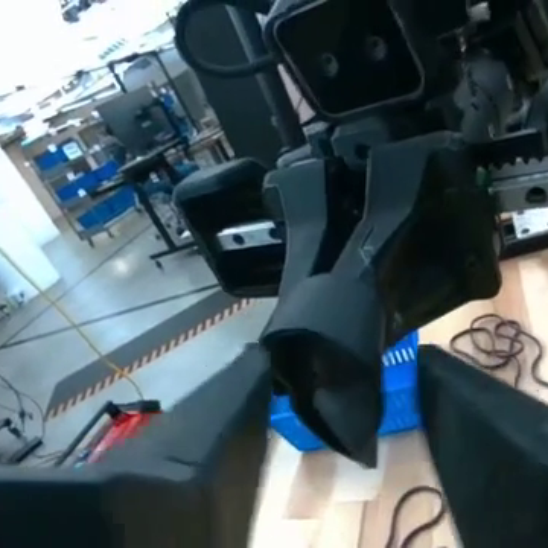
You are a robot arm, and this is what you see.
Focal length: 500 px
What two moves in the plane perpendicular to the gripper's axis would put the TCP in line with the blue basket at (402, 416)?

right 7.7 cm, down 19.9 cm

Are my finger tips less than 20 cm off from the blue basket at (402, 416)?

no

